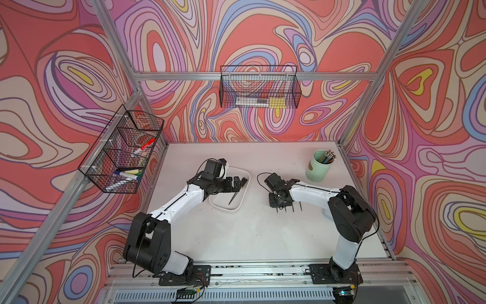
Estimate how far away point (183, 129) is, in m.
1.195
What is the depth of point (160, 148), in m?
1.232
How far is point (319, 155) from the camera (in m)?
1.003
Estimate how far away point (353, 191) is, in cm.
52.3
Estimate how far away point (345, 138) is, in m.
1.220
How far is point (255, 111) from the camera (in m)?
1.103
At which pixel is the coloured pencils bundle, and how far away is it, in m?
(328, 156), 0.916 m
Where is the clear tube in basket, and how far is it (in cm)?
(260, 102), 83.4 cm
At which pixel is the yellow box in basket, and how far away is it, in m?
(273, 100), 0.926 m
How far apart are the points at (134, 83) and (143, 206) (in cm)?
63.0
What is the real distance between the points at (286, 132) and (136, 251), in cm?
102.0
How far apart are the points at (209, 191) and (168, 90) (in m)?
0.652
